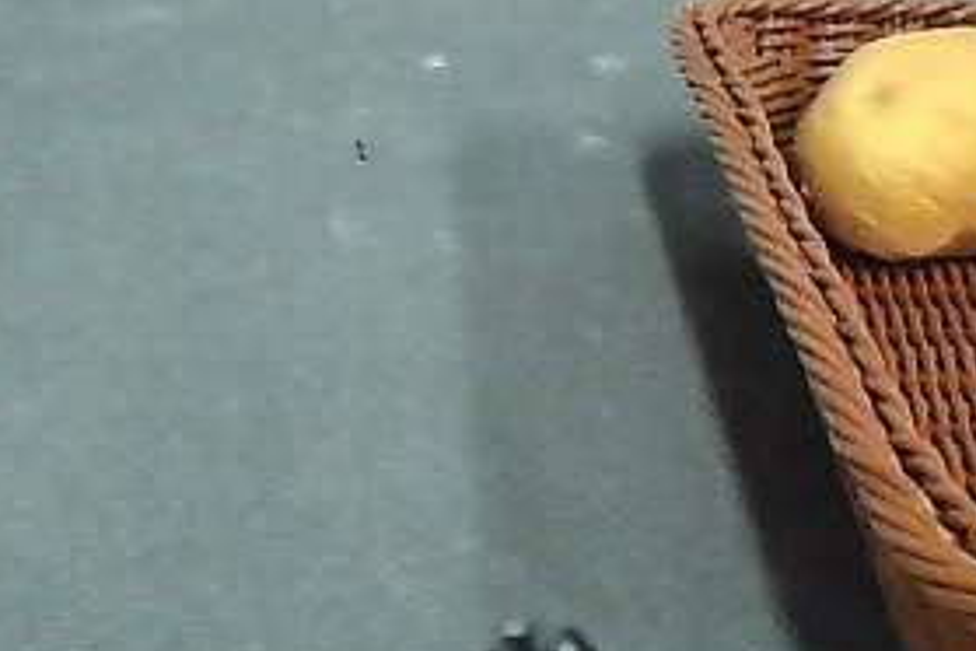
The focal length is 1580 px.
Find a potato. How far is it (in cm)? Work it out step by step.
Position in the image: (949, 134)
Edges: (955, 29), (955, 253)
Size in pixels = 253 - 29 = 224 px
Real size ≈ 6.1 cm
Depth = focal length × real size / size in pixels = 1580 × 6.1 / 224 = 43.0 cm
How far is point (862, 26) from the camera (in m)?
0.477
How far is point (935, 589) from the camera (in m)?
0.251
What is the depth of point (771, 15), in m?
0.473
